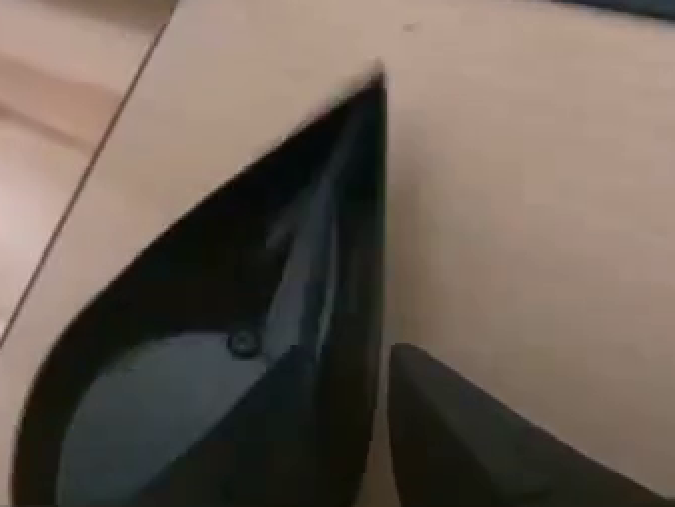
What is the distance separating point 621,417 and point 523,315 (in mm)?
21

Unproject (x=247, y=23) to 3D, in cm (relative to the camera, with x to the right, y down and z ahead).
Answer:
(-2.2, -5.5, 15.6)

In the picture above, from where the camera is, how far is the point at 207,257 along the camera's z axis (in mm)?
110

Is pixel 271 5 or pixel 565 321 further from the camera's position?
pixel 271 5

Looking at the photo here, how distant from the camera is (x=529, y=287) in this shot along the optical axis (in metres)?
0.11

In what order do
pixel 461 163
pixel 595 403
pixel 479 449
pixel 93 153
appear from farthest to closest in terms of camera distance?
pixel 93 153
pixel 461 163
pixel 595 403
pixel 479 449

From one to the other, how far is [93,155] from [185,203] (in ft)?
0.33

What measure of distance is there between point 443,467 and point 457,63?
82 mm

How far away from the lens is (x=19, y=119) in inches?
9.89

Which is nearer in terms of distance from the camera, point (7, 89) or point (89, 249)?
point (89, 249)

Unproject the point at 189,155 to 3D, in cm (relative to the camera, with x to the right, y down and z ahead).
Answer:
(-3.5, -2.3, 15.2)

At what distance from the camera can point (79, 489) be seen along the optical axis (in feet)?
0.34

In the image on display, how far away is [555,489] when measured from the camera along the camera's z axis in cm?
6.3

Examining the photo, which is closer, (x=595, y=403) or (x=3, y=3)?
(x=595, y=403)

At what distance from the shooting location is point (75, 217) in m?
0.16

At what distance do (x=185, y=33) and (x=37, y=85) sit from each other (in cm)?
12.1

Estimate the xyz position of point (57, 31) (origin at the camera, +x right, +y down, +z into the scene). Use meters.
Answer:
(-0.113, -0.090, 0.256)

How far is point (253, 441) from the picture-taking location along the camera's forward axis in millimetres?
69

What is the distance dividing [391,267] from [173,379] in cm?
4.4

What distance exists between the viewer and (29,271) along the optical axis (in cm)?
22.6

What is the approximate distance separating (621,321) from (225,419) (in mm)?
65

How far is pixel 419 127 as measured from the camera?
129mm

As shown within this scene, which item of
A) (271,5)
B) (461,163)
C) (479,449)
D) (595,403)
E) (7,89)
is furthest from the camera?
(7,89)
